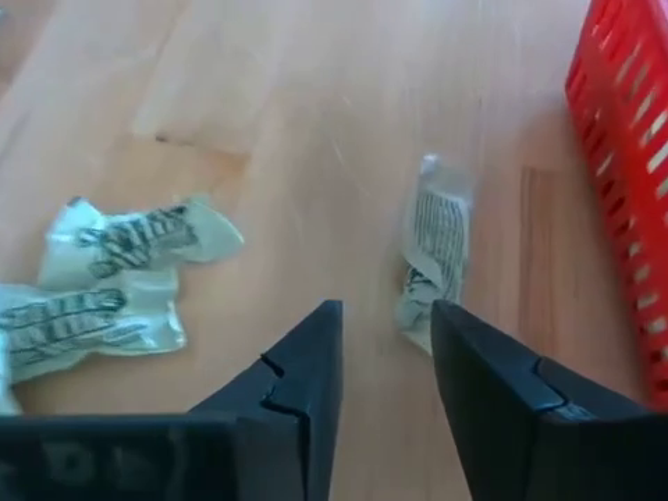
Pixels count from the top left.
how much do i slide the jaws over and up or down so they're lined up on the red basket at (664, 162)
Right: 60 mm / up: 38 mm
How far is the red basket beyond where the jaws currently end, along the gripper axis?
6 mm
